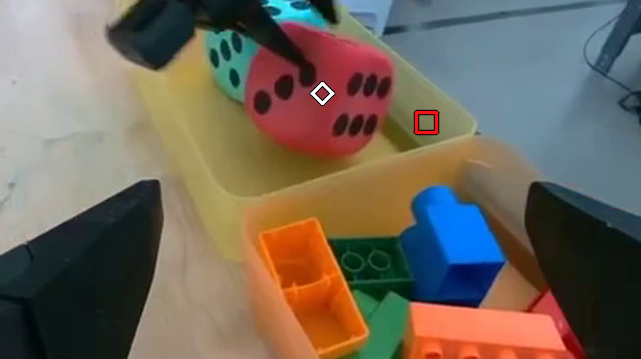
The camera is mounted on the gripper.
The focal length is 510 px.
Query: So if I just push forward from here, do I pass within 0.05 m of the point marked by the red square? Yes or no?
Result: no
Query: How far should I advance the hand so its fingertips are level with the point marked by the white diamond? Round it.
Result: roughly 0.22 m
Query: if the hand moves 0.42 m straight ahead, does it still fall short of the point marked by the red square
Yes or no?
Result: no
